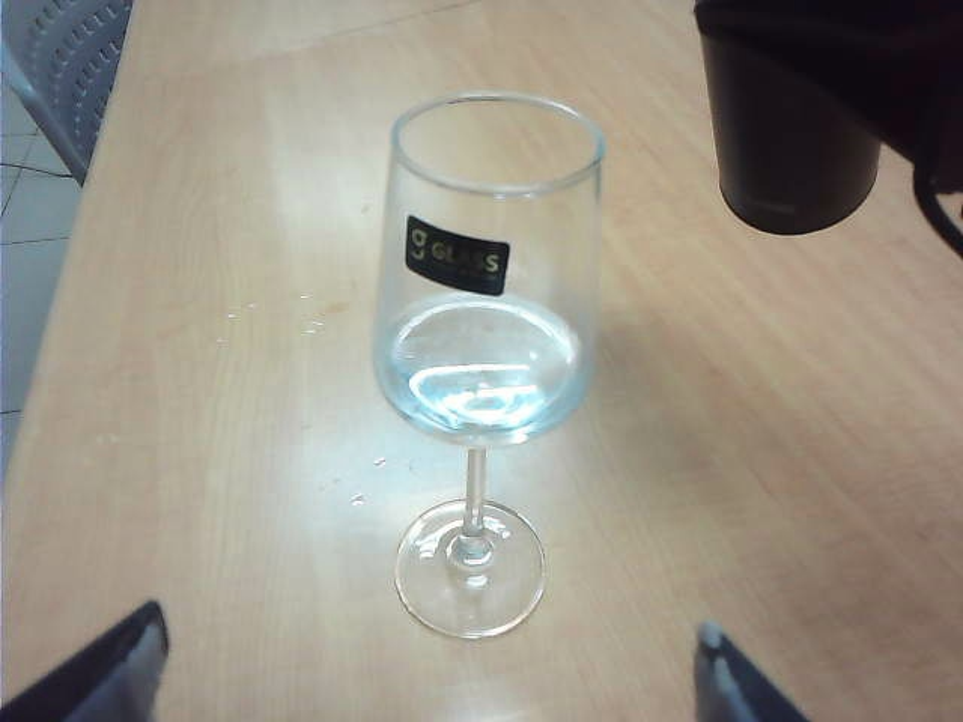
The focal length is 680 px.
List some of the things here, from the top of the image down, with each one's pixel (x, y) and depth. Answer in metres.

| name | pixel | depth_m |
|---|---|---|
| gray plastic chair | [60, 57] | 0.746 |
| clear wine glass | [485, 328] | 0.190 |

